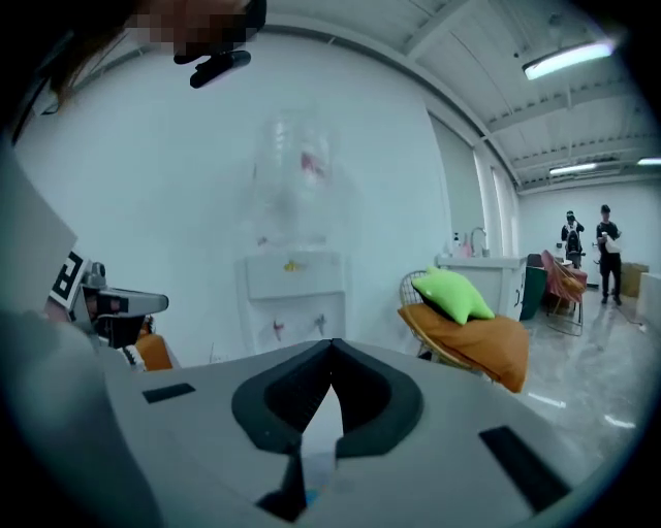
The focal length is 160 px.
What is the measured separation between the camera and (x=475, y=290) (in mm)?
498

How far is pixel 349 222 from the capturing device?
2.389 feet

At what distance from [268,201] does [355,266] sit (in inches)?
19.14

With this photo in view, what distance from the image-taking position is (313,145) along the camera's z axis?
1.293 ft

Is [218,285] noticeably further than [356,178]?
No

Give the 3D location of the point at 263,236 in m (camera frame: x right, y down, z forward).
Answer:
(-0.197, -0.080, 0.426)

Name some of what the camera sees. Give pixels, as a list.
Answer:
- orange cushion (481, 339)

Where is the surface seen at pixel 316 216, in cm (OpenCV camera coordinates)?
(-4.5, -14.0, 44.1)

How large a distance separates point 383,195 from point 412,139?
0.623 meters

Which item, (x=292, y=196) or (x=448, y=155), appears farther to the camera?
(x=448, y=155)

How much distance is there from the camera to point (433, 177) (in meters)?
0.955

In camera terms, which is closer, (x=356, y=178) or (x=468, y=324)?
(x=468, y=324)

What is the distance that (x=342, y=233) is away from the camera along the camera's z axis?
71.7 centimetres

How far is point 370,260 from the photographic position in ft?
2.536

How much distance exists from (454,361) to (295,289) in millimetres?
537

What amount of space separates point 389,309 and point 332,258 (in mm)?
609

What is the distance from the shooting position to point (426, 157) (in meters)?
0.935

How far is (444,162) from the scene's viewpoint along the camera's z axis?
1.263 m
